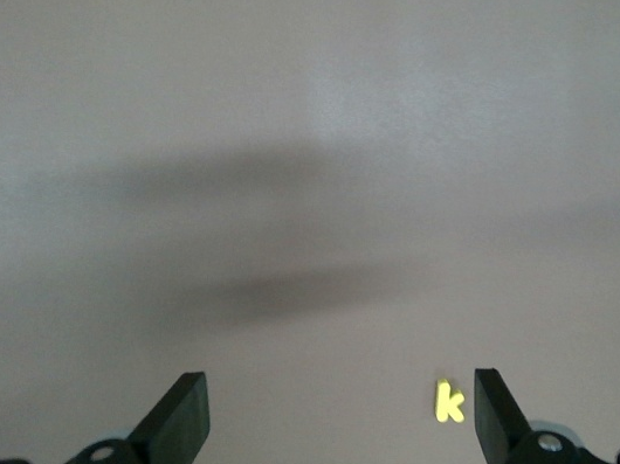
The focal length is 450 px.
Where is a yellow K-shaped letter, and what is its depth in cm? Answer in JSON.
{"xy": [448, 402], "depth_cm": 35.3}
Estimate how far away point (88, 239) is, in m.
0.319
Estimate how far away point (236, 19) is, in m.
0.307
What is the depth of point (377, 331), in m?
0.347
